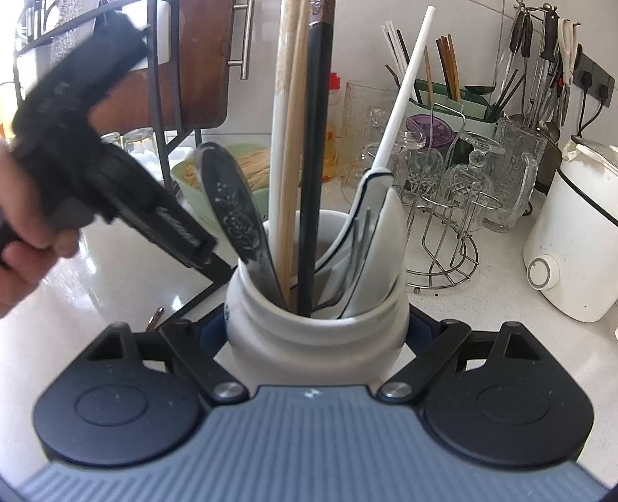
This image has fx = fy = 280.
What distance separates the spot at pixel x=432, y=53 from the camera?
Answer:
~0.382 m
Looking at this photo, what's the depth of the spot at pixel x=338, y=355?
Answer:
~0.084 m
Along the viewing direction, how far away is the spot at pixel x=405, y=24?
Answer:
~0.360 m
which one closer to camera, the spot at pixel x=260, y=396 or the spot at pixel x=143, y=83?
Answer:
the spot at pixel x=260, y=396
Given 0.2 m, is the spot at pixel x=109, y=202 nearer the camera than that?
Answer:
yes
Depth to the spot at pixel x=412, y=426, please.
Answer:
~0.044 m
